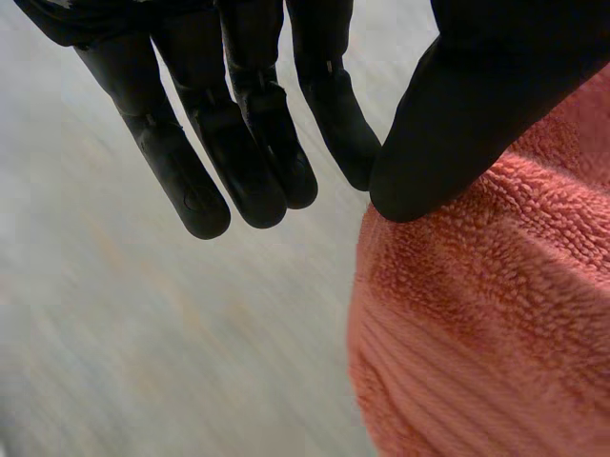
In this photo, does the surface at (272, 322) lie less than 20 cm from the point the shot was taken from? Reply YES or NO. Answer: NO
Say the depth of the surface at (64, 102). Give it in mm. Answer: That's 591 mm.
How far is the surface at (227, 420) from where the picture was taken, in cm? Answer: 46.6 cm, roughly.
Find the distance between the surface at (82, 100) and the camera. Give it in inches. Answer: The surface at (82, 100) sits about 23.3 in away.
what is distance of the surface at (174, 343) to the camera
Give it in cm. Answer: That's 49.3 cm.
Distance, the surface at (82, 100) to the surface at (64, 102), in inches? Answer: Around 1.1 in, point to point.
